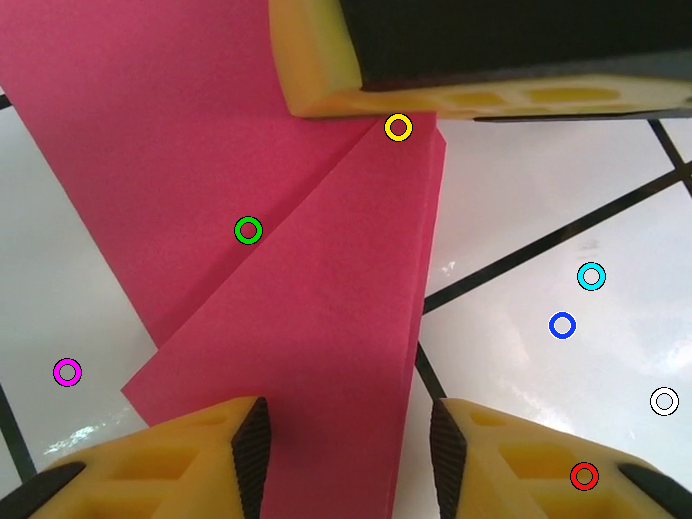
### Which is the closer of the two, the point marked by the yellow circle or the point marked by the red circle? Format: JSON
{"answer": "point marked by the red circle"}

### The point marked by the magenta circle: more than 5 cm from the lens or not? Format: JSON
{"answer": true}

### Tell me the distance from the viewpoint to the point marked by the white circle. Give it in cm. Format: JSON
{"answer_cm": 12.0}

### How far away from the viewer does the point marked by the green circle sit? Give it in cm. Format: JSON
{"answer_cm": 11.6}

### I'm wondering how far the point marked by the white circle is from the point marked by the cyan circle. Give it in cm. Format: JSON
{"answer_cm": 4.0}

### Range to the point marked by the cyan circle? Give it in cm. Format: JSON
{"answer_cm": 12.3}

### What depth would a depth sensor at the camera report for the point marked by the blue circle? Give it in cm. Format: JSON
{"answer_cm": 12.1}

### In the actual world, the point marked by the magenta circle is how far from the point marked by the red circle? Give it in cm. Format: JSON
{"answer_cm": 11.5}

